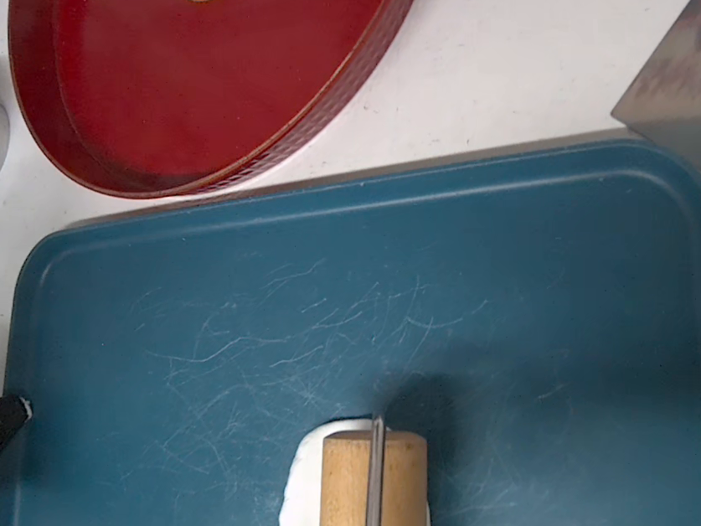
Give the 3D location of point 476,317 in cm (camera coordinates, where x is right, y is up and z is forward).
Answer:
(5.2, -2.1, 22.6)

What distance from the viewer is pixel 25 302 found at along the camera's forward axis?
1.203ft

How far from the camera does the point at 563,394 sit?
20.3 cm

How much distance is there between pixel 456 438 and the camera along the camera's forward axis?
0.221 m

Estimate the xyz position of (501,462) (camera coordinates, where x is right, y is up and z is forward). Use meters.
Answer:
(0.059, -0.073, 0.210)

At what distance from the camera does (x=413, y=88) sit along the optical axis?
0.875 ft

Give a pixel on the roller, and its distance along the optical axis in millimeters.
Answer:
(372, 502), 161 millimeters

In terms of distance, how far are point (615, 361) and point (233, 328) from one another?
0.588 feet

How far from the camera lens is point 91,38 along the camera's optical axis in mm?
397

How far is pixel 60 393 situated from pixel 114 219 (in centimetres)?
10.0

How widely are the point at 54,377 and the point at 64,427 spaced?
0.097 ft

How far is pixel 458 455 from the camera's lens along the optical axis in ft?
0.718

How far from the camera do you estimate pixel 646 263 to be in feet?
0.646

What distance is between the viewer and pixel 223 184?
303 millimetres

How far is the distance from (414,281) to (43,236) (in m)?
0.266

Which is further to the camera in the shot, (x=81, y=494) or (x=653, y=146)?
(x=81, y=494)

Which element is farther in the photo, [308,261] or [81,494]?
[81,494]

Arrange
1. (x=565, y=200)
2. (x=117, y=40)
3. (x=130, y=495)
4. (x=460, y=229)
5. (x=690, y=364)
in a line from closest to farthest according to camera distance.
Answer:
1. (x=690, y=364)
2. (x=565, y=200)
3. (x=460, y=229)
4. (x=130, y=495)
5. (x=117, y=40)
